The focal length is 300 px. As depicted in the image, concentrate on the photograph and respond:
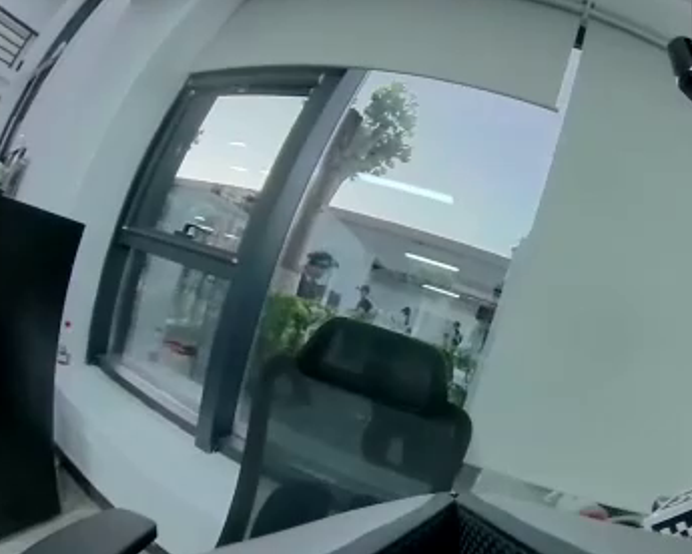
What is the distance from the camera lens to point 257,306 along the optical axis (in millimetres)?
1177

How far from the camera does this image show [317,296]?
1088 millimetres

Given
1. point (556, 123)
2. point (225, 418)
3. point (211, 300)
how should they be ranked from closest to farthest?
point (556, 123)
point (225, 418)
point (211, 300)

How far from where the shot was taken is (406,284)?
964 millimetres

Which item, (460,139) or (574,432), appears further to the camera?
(460,139)

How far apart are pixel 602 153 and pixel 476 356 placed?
78.5 centimetres

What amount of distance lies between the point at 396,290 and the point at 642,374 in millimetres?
808

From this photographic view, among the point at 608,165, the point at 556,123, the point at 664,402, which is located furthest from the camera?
the point at 556,123

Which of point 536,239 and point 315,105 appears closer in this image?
point 536,239

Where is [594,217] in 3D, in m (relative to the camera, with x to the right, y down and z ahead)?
(0.702, -0.216, 0.703)

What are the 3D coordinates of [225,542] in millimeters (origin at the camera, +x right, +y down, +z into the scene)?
(-290, 506, 488)

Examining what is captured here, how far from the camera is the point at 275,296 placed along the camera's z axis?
1163mm

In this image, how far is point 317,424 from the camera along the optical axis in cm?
66.6

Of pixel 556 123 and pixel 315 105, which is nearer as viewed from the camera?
pixel 556 123

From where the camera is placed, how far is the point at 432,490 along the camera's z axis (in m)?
0.563

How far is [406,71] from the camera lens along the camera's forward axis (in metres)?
1.049

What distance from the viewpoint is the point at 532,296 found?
72.6 cm

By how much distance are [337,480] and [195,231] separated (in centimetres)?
118.7

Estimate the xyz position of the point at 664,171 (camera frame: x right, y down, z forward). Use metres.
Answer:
(0.976, -0.427, 0.640)

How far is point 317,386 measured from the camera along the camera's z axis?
28.08 inches

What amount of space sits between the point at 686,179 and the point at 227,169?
5.775 feet

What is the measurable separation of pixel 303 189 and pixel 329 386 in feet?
2.525

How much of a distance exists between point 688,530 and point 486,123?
1162mm
